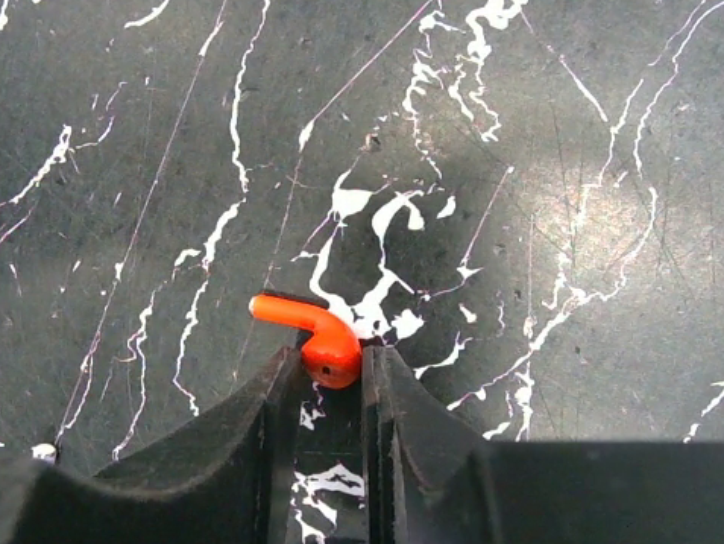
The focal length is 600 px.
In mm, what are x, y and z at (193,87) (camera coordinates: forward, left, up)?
(152, 43, 47)

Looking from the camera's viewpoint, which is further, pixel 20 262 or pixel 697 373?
pixel 20 262

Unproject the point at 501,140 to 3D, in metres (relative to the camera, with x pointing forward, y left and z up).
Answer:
(0.142, -0.033, 0.031)

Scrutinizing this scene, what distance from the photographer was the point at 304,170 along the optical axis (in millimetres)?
150

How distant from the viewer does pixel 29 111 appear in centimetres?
16.0

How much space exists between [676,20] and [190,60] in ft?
0.376

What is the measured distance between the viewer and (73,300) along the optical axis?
6.50 inches

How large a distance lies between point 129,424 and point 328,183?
0.089 m

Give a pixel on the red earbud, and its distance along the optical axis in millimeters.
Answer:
(334, 345), 147 millimeters

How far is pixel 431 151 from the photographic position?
0.145 meters

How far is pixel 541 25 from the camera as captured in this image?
13.7 centimetres

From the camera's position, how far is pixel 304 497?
16.2cm

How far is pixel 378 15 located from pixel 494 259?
0.210 feet

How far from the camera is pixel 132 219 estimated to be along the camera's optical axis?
0.522ft

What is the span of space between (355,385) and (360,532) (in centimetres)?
4.2

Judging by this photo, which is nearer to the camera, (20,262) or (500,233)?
(500,233)

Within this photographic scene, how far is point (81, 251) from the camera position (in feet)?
0.534
